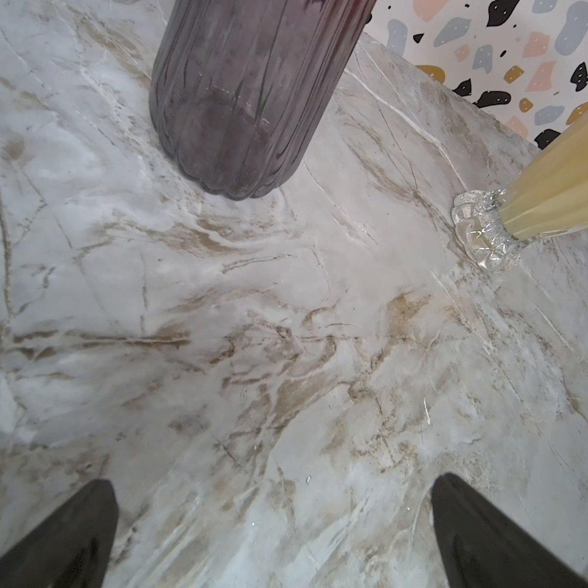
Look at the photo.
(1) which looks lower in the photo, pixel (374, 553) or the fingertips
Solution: pixel (374, 553)
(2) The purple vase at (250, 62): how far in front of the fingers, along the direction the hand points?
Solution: ~12.6 cm
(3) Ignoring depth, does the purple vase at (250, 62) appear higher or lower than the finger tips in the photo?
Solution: higher
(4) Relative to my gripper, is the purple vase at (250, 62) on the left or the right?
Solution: left
